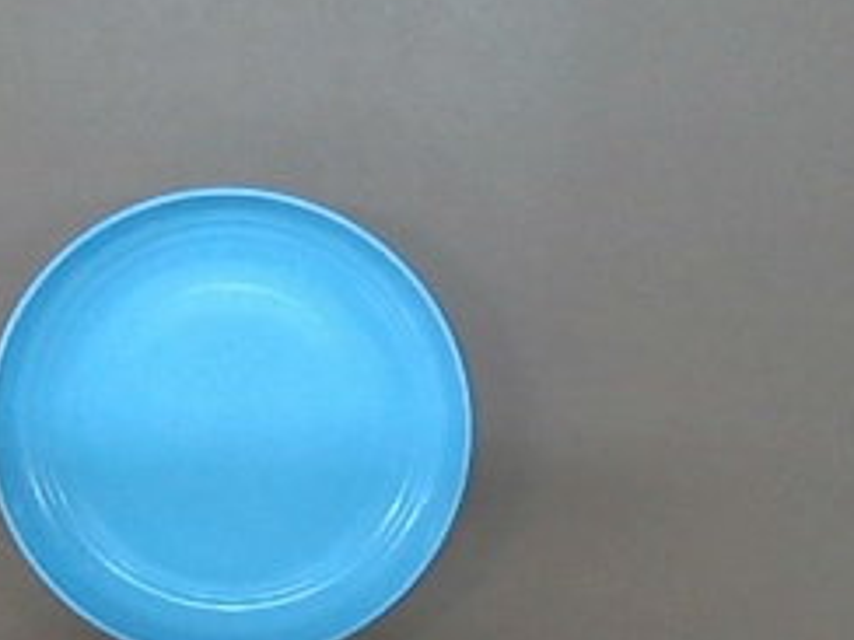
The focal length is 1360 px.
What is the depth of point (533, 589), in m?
0.582
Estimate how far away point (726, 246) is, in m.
0.554
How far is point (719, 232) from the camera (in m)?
0.553
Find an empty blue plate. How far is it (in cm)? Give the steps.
Location: (225, 431)
Endpoints: (57, 257), (401, 600)
Apparent size = sqrt((401 - 57)^2 + (600 - 257)^2) = 486 px
True size: about 19.8 cm
Depth = focal length * true size / apparent size = 1360 * 19.8 / 486 = 55.4 cm
